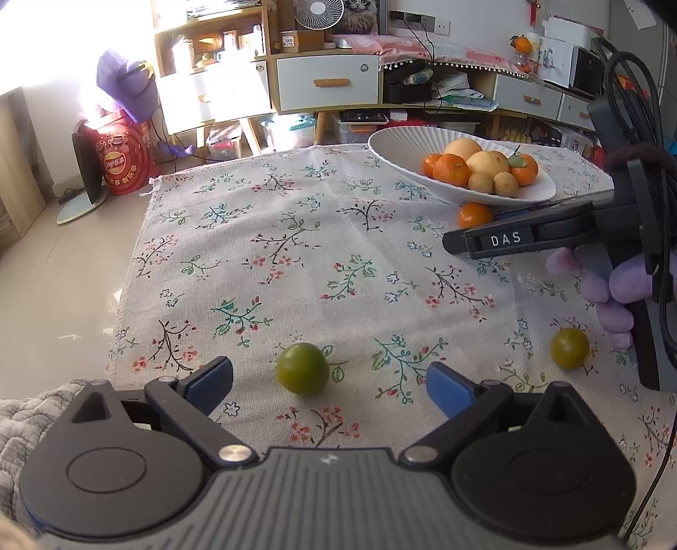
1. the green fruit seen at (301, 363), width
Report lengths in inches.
1.1 inches
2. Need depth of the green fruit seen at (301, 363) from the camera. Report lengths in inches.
6.1 inches
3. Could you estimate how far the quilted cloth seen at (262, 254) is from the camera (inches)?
9.6 inches
